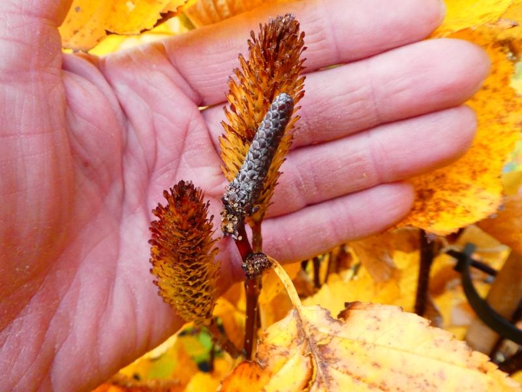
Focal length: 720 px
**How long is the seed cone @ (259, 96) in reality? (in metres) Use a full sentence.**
At its longest, the seed cone @ (259, 96) measures roughly 0.057m.

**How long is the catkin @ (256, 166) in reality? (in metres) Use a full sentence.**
At its longest, the catkin @ (256, 166) measures roughly 0.040m.

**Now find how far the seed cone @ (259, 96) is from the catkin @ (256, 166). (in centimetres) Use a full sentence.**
The straight-line distance between the catkin @ (256, 166) and the seed cone @ (259, 96) is 2.5cm.

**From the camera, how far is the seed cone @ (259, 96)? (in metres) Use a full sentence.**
In camera coordinates, the seed cone @ (259, 96) has a depth of 0.202m.

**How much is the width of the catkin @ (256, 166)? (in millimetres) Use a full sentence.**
Edge to edge, the catkin @ (256, 166) spans 7mm.

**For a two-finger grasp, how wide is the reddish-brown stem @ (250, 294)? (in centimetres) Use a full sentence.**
In reality, the reddish-brown stem @ (250, 294) is 0.4cm wide.

